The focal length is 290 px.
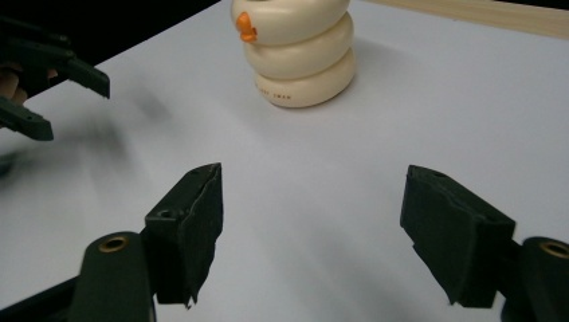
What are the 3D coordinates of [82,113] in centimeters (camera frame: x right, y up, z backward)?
(-27.6, 6.5, -39.7)

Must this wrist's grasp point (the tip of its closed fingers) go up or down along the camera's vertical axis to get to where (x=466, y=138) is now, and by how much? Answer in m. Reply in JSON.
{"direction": "up", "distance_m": 0.023}

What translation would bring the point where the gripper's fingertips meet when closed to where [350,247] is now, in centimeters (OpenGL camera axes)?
(3.3, -4.8, -7.1)

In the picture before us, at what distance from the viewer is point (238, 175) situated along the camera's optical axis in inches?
9.80

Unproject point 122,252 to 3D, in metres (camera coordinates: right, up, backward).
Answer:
(-0.035, -0.020, -0.063)

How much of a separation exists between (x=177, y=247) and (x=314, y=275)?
12.9 cm

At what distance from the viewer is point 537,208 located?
169mm

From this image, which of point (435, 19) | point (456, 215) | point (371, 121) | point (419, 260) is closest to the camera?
point (456, 215)

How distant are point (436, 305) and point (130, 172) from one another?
0.914 feet

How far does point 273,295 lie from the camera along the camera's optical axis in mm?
177

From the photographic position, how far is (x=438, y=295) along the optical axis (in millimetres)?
154

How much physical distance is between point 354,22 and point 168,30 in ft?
1.111

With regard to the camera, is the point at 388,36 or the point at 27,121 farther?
the point at 388,36

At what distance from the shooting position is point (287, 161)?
0.245m

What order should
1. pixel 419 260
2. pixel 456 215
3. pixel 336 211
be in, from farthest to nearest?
1. pixel 336 211
2. pixel 419 260
3. pixel 456 215

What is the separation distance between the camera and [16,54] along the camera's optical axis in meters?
0.258

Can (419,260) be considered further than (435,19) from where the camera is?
No

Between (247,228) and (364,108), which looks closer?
(247,228)

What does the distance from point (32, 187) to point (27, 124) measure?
137 millimetres

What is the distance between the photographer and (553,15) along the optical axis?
0.325 meters

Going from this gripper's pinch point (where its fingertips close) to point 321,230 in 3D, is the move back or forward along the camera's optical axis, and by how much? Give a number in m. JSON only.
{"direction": "forward", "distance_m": 0.084}

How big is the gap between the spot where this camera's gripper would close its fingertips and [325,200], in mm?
102

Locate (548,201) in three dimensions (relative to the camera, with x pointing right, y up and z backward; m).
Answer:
(0.155, -0.024, -0.170)

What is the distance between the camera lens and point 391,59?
0.977 ft

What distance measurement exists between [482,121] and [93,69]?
1.119ft

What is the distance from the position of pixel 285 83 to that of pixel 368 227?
0.480ft

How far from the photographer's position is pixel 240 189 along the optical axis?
238mm
